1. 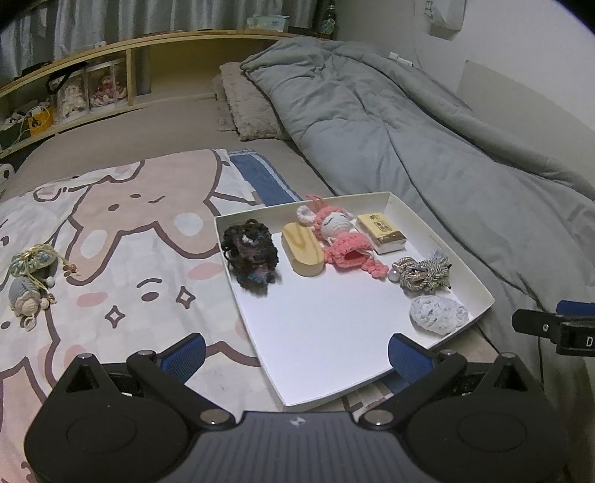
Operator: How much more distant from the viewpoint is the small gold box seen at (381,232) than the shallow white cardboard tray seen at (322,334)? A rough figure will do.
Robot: Around 10 cm.
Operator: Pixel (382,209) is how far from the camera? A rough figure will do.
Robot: Around 49 cm.
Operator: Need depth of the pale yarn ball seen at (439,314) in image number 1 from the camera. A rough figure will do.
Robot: Around 30 cm.
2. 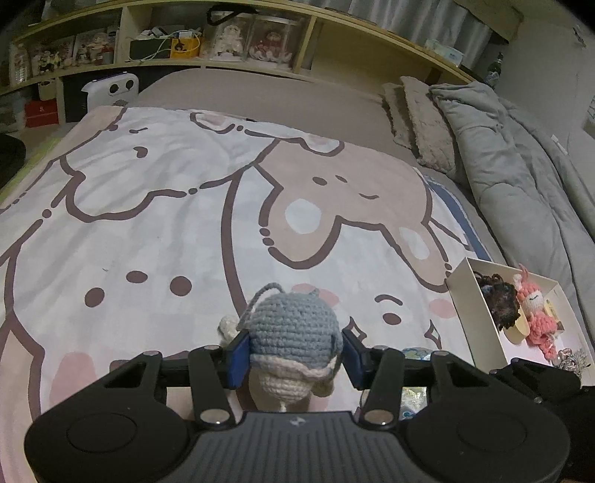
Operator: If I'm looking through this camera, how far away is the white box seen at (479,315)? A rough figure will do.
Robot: Around 27 cm.
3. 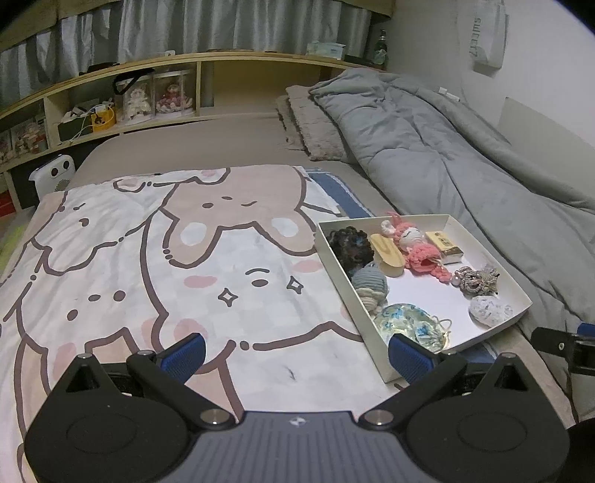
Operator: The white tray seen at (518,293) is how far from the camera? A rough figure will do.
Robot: Around 38 cm.
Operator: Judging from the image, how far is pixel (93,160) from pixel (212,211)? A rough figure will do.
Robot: Around 61 cm.
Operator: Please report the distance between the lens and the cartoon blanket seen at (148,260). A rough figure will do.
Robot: Around 40 cm.
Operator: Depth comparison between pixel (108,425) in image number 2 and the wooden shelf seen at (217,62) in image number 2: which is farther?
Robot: The wooden shelf seen at (217,62) in image number 2.
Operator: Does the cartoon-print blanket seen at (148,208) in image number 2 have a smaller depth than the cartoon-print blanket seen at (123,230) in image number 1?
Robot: Yes.
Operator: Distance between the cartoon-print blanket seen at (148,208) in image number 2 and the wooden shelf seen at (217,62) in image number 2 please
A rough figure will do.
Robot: Around 85 cm.
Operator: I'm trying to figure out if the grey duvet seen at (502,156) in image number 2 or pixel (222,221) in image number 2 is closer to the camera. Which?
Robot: Pixel (222,221) in image number 2.
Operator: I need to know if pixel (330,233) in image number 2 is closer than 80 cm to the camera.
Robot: Yes.
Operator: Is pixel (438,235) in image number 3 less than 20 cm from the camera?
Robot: No.
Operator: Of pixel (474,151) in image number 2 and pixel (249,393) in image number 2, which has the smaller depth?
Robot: Pixel (249,393) in image number 2.
